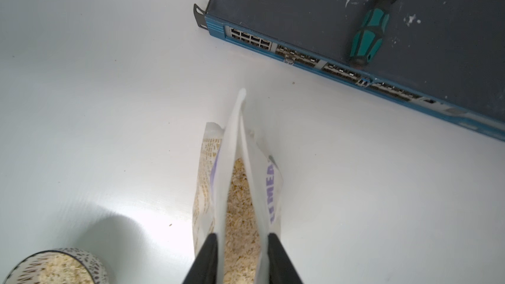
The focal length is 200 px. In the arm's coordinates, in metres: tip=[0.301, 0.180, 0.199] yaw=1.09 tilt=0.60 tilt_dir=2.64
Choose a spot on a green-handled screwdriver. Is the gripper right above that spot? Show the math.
Green-handled screwdriver: pixel (367, 40)
Spot straight below the gripper: (240, 187)
Offset right in the image ≈ 0.138 m
Offset up in the image ≈ 0.159 m
Image right, in the arm's axes = (cos(yaw), sin(yaw)) = (cos(1.09), sin(1.09)) = (0.462, 0.887)
Image up, in the arm's axes = (-sin(yaw), cos(yaw)) = (-0.887, 0.462)
Move = offset right * image right + offset up * image up = 0.138 * (0.462, 0.887) + 0.159 * (-0.887, 0.462) = (-0.077, 0.196) m
Goal = tip + move = (0.301, 0.180) + (-0.077, 0.196) = (0.224, 0.376) m
Length of the move = sqrt((-0.077)^2 + 0.196^2) = 0.211 m
Lined up (within 0.02 m)? 0.211 >= 0.02, so no
